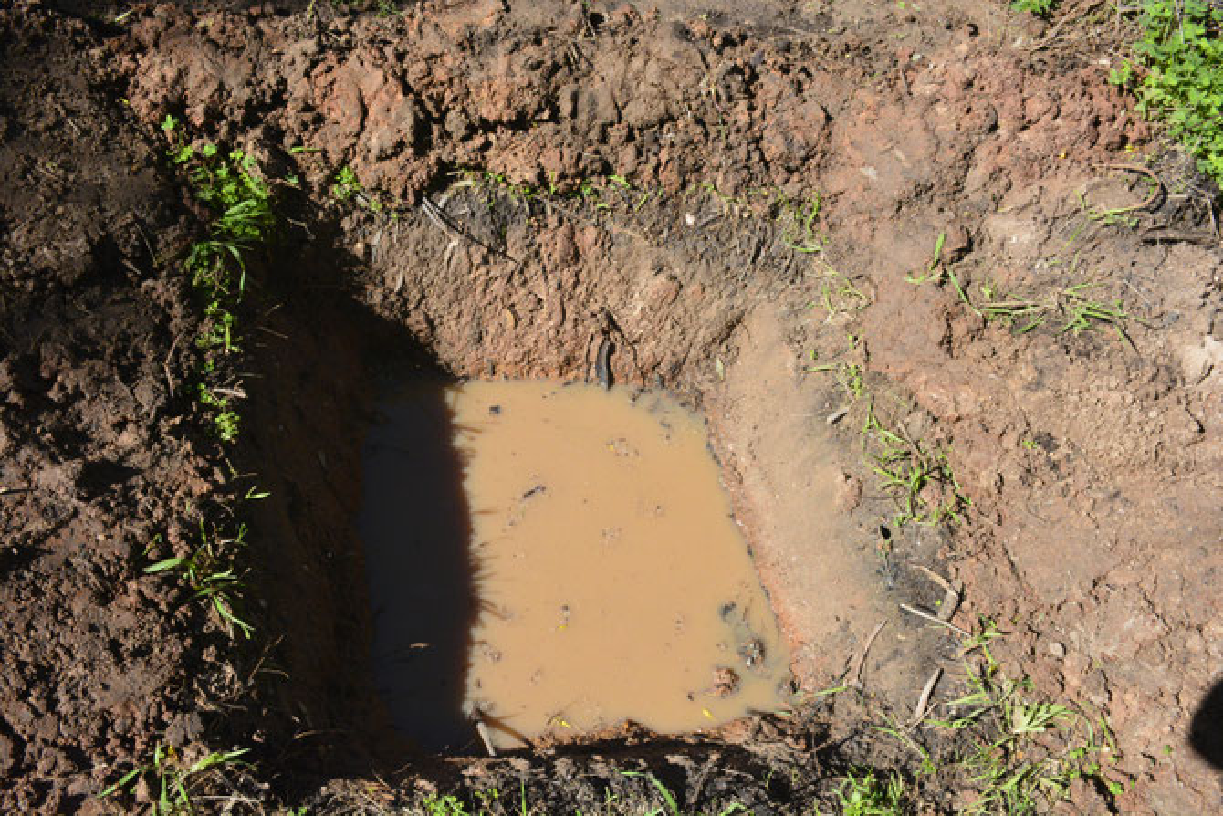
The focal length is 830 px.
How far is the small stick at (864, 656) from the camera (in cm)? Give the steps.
Edge pixels: (883, 620), (851, 686)
Actual size ≈ 29.6 cm
Size in the image = √((883 - 851)² + (686 - 620)²) = 73 px
Distance = focal length · actual size / size in the image = 830 · 29.6 / 73 = 336.5 cm
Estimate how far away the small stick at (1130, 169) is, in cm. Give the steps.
Edge pixels: (1103, 163), (1164, 193)
Actual size ≈ 28.1 cm
Size in the image = √((1164 - 1103)² + (193 - 163)²) = 68 px
Distance = focal length · actual size / size in the image = 830 · 28.1 / 68 = 343.0 cm
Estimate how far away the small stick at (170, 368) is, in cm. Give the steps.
Edge pixels: (178, 332), (169, 397)
Actual size ≈ 24.5 cm
Size in the image = √((178 - 169)² + (397 - 332)²) = 66 px
Distance = focal length · actual size / size in the image = 830 · 24.5 / 66 = 308.1 cm
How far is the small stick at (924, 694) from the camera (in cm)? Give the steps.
Edge pixels: (938, 668), (912, 726)
Actual size ≈ 24.4 cm
Size in the image = √((938 - 912)² + (726 - 668)²) = 64 px
Distance = focal length · actual size / size in the image = 830 · 24.4 / 64 = 316.4 cm
